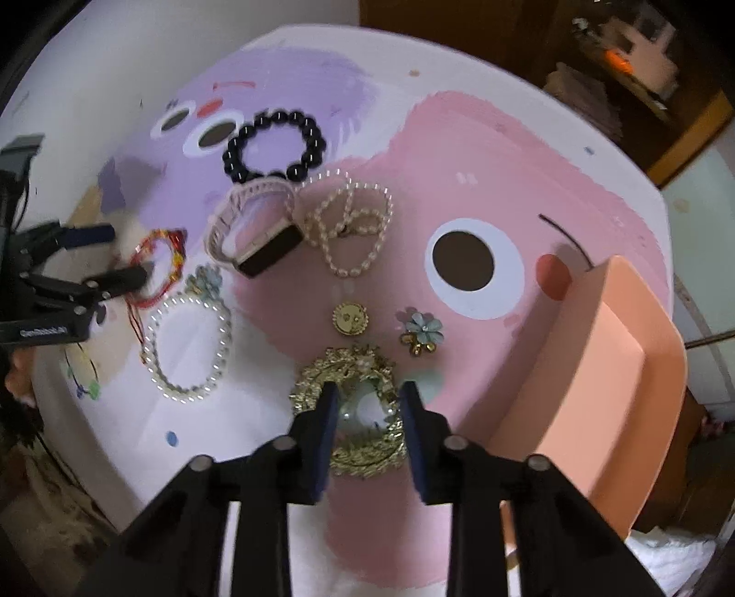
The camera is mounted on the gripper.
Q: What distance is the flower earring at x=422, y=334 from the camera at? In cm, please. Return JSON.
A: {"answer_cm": 14.9}
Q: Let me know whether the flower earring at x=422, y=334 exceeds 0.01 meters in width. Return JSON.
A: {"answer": true}
